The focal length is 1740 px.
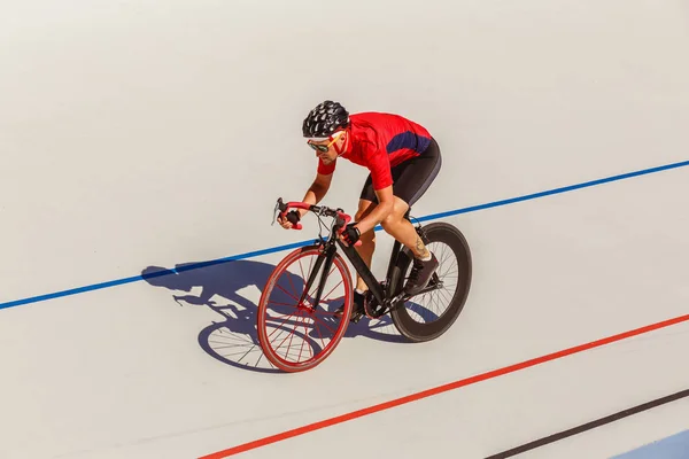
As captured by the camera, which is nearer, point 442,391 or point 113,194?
point 442,391

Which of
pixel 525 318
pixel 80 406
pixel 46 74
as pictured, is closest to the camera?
pixel 80 406

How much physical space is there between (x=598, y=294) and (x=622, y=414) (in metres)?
2.06

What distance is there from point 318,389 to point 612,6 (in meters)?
11.9

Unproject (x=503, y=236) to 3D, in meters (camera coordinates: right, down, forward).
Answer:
(1.21, 0.06, 13.22)

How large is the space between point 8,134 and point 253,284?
4.19m

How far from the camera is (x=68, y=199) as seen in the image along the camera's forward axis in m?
13.8

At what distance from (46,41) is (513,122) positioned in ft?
16.4

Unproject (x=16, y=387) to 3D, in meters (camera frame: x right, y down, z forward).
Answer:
(-1.92, 0.92, 10.17)

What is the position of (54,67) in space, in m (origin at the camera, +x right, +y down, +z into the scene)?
(-2.89, -1.62, 17.34)

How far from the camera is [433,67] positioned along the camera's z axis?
1823 centimetres

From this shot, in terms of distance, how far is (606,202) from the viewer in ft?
46.6

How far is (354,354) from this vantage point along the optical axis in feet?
35.8

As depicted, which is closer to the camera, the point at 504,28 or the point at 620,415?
the point at 620,415

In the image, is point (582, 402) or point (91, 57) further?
point (91, 57)

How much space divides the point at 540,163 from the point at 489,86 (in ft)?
8.32

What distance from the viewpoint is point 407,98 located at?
17.2m

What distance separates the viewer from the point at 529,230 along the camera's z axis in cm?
1341

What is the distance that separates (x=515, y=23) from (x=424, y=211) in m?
6.69

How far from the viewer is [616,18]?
20625 mm

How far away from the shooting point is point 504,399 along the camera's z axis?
33.7 ft

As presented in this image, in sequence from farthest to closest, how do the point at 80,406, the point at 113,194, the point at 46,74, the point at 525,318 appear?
the point at 46,74, the point at 113,194, the point at 525,318, the point at 80,406

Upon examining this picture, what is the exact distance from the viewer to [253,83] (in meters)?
17.3
